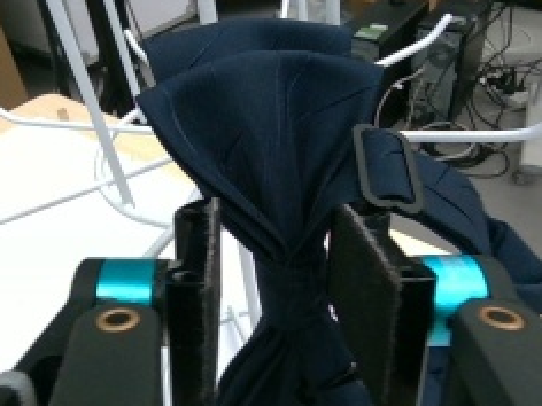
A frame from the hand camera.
The surface at (515,150) is at a depth of 1.6 m.
The Euclidean distance from the surface at (398,108) to the surface at (529,28) measures 1.0 m.
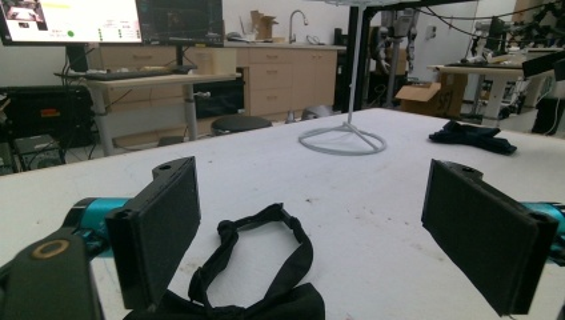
The surface at (52,126) is at a depth of 2.2 m.
The Euclidean distance from the surface at (551,175) to the surface at (52,126) measures 2.8 m.
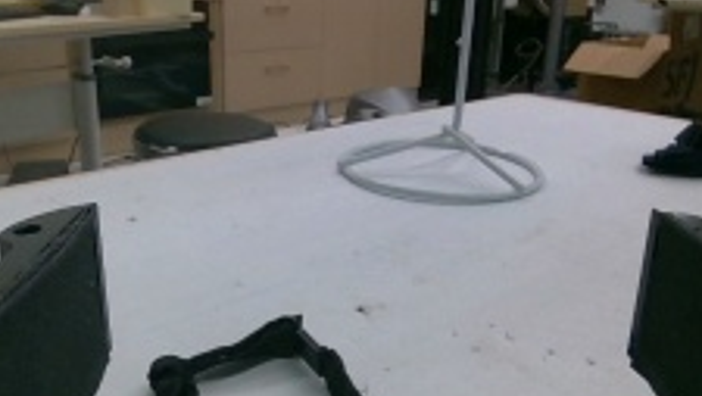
The surface at (550,32) is at a depth of 3.5 m.
The Euclidean distance from the surface at (631,60) to the surface at (166,169) measures 2.0 m.
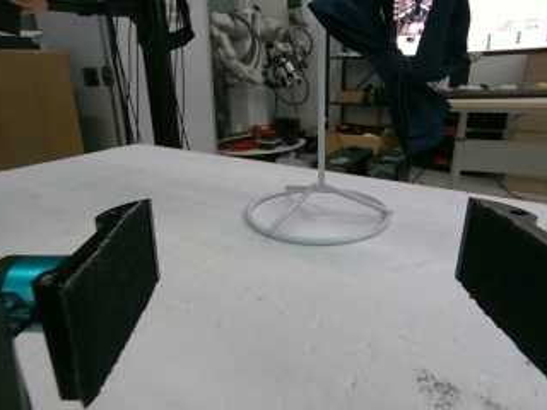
The monitor @ (515,26) is at a depth of 1.4 m.
The Euclidean distance from the monitor @ (515,26) to the surface at (460,371) measures 1.7 m.
